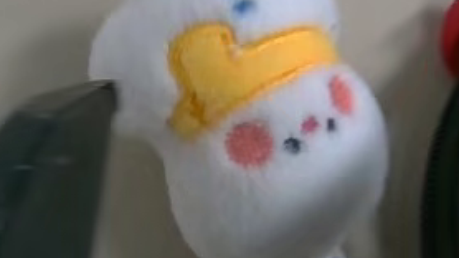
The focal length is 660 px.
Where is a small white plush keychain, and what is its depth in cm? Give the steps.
Position in the image: (245, 121)
Edge pixels: (174, 212), (379, 110)
Size in pixels = √((379 − 174)² + (212 − 110)²) = 229 px
True size ≈ 4.4 cm
Depth = focal length × true size ÷ size in pixels = 660 × 4.4 ÷ 229 = 12.7 cm
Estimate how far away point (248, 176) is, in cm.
11.4
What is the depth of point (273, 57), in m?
0.120
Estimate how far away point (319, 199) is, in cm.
11.7
